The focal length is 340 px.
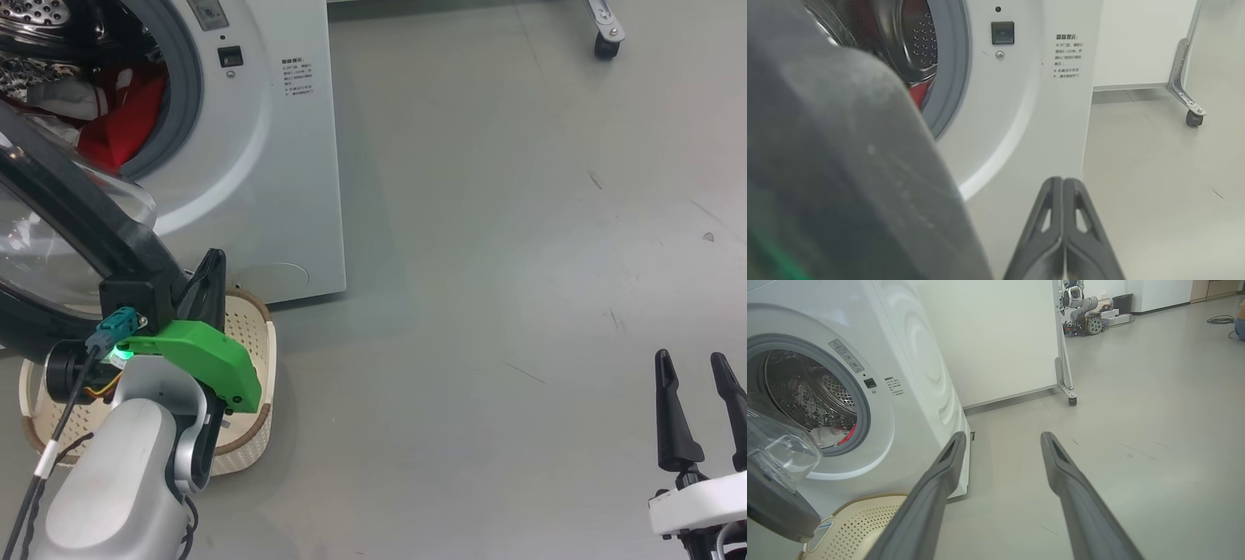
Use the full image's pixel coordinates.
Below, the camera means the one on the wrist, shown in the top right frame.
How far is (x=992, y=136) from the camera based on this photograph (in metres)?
0.397

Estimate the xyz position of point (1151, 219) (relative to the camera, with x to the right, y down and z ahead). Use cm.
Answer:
(34.7, 17.9, 72.1)

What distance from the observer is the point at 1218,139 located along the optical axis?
949mm

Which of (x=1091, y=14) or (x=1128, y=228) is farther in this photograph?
(x=1128, y=228)

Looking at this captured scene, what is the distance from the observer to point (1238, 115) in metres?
1.049

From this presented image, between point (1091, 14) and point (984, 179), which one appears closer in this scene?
point (1091, 14)

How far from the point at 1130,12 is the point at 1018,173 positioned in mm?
732

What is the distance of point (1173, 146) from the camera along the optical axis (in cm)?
92.4

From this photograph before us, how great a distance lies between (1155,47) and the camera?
1.002 meters

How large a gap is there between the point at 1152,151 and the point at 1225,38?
3.928 feet

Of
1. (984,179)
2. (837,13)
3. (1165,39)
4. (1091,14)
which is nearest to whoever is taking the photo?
(1091,14)

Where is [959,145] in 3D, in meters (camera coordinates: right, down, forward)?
(-0.039, 0.006, 0.403)

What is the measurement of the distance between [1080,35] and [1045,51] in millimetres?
37

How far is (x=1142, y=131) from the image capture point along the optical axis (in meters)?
0.994

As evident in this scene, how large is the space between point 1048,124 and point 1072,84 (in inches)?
2.06

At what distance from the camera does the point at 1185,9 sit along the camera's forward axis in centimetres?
93.5

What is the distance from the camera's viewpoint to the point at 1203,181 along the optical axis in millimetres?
808

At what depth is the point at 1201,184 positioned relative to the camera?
2.623ft

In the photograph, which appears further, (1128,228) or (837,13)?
(1128,228)

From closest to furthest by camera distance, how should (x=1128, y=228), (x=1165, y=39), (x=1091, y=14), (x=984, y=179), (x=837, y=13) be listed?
(x=1091, y=14), (x=984, y=179), (x=837, y=13), (x=1128, y=228), (x=1165, y=39)

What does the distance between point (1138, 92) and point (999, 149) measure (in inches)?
37.36

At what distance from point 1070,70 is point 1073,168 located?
132 mm

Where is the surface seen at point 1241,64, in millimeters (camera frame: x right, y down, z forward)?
(1098, -347, 1390)
